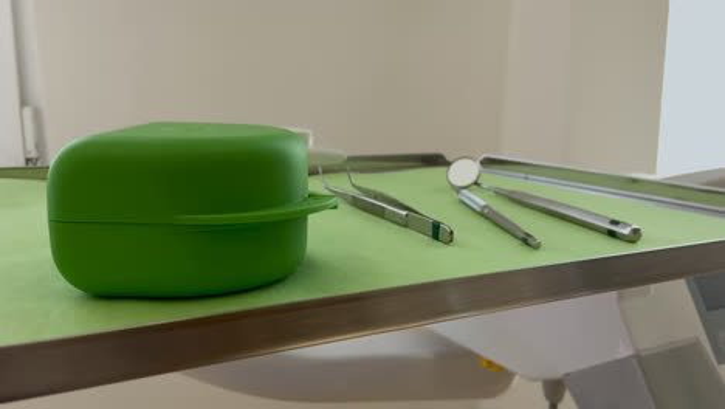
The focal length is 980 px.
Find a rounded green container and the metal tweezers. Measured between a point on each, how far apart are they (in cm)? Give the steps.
Rounded green container: pixel (182, 209), depth ≈ 33.9 cm
Metal tweezers: pixel (391, 209), depth ≈ 46.8 cm
Gap in the image plane ≈ 7.6 cm
Depth gap = 46.8 − 33.9 = 12.9 cm
Straight-line distance = √(gap in the image plane² + depth gap²) = √(7.6² + 12.9²) = 15.0 cm
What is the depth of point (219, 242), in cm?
34.6
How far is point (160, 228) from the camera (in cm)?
33.9
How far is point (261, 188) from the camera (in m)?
0.35
